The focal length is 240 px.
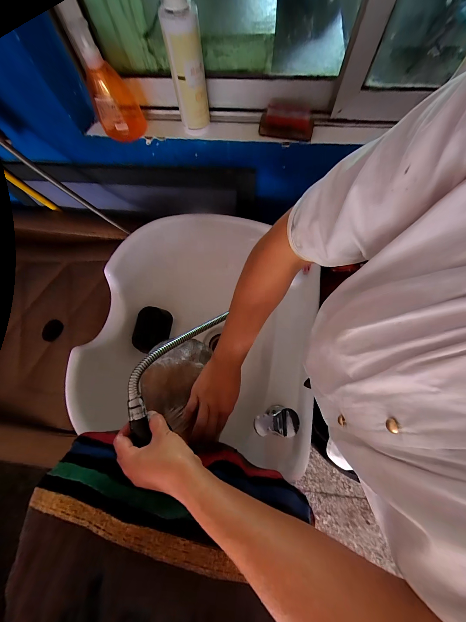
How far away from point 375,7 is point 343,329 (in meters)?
0.53

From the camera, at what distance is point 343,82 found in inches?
18.39

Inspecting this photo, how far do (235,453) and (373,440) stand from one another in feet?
0.74

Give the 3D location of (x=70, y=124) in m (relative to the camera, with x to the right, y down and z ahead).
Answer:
(-0.360, -0.414, 0.529)

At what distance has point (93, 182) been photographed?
0.65m

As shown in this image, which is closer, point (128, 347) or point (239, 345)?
point (239, 345)

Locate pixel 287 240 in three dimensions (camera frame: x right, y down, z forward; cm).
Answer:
(6.4, -8.3, 28.1)

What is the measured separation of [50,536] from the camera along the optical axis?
0.27 metres

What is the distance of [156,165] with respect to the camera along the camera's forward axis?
592 millimetres

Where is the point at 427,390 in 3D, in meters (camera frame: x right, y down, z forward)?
(0.137, 0.056, 0.168)

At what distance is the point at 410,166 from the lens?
0.17 meters

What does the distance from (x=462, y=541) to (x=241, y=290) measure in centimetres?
28.3

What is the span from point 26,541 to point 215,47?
0.86 meters

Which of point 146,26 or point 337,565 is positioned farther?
point 146,26

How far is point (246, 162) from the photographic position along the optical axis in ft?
1.85

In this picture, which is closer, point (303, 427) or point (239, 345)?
point (239, 345)

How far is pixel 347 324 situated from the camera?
0.23 meters

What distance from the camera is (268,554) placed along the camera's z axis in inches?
8.08

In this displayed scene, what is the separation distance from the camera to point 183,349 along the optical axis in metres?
0.43

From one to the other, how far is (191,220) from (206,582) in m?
0.65

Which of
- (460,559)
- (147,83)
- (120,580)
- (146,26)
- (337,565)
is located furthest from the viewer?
(147,83)

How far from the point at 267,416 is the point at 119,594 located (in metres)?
0.26

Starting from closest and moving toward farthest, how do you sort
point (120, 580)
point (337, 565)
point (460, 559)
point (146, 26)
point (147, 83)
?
point (460, 559), point (337, 565), point (120, 580), point (146, 26), point (147, 83)
